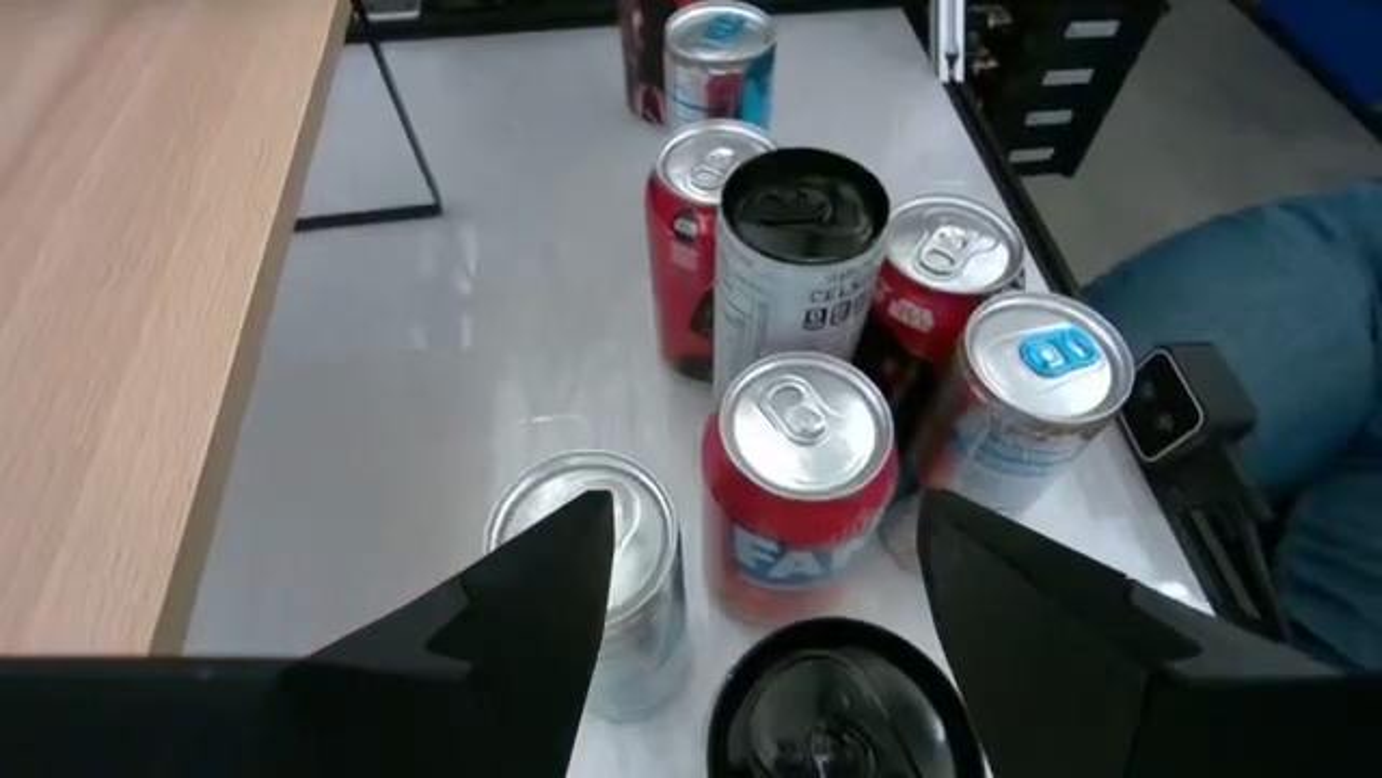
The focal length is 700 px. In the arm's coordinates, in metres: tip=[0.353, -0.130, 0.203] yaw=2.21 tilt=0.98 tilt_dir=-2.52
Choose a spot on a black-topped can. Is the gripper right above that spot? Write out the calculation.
Black-topped can: pixel (832, 696)
Where the gripper would land: (716, 752)
Error right in the picture ≈ 0.019 m
Error up in the picture ≈ -0.015 m (as if seen from straight overhead; perspective puts the point's pixel above the landing spot)
Picture right, in the arm's axes = (cos(yaw), sin(yaw)) = (cos(2.21), sin(2.21)) = (-0.597, 0.803)
Picture up, in the arm's axes = (-sin(yaw), cos(yaw)) = (-0.803, -0.597)
Move = error right · picture right + error up · picture up = 0.019 · (-0.597, 0.803) + (-0.015) · (-0.803, -0.597) = (0.001, 0.024) m
Goal = tip + move = (0.353, -0.130) + (0.001, 0.024) = (0.354, -0.106) m
Distance to move = √(0.001² + 0.024²) = 0.024 m
Lined up (within 0.02 m)? 0.024 ≥ 0.02, so no
